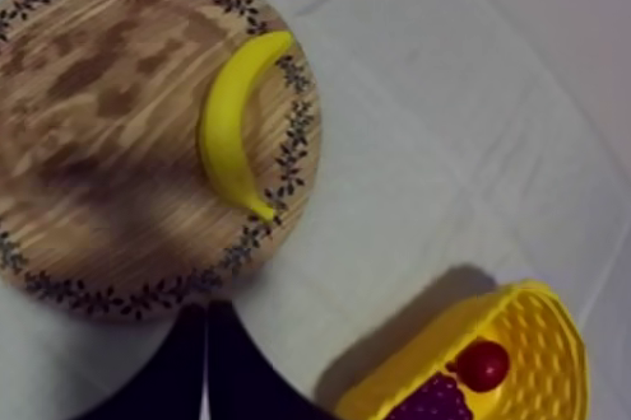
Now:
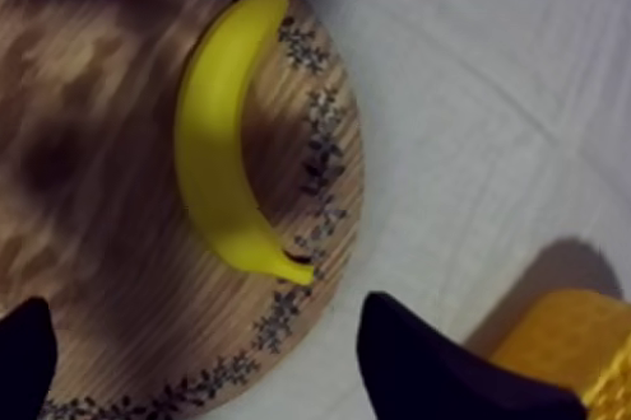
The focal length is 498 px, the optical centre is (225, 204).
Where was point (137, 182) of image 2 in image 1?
[169, 130]
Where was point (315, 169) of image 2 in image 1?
[287, 149]
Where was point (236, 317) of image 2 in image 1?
[212, 240]
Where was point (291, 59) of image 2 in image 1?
[285, 79]
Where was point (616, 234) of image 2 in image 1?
[515, 275]
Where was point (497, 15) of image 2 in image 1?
[427, 92]
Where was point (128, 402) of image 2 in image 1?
[111, 293]
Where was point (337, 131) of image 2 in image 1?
[306, 129]
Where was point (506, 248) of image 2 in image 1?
[419, 255]
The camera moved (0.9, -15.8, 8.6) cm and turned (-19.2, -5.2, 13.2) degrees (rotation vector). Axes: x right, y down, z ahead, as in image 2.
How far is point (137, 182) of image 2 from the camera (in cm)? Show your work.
In image 1: (169, 130)
Lens distortion: small
Corrected for the turn = (169, 130) rotated by (19.2, 5.2, -13.2) degrees = (173, -42)
Parallax in y = -42 - 182 = -224 px
Pixels from centre = -42 - 204 = -246 px
Depth = (focal length * move down - pixels from centre * move ahead) / parallax = (498 * (-15.8) - (-246) * 8.6) / (-224) = (-7868.4 - (-2115.6)) / (-224) = -5752.8 / (-224) = 25.7 cm
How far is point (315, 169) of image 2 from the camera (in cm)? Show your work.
In image 1: (287, 149)
Lens distortion: small
Corrected for the turn = (287, 149) rotated by (19.2, 5.2, -13.2) degrees = (306, -55)
Parallax in y = -55 - 169 = -224 px
Pixels from centre = -55 - 204 = -259 px
Depth = (focal length * move down - pixels from centre * move ahead) / parallax = (498 * (-15.8) - (-259) * 8.6) / (-224) = (-7868.4 - (-2227.4)) / (-224) = -5641 / (-224) = 25.2 cm
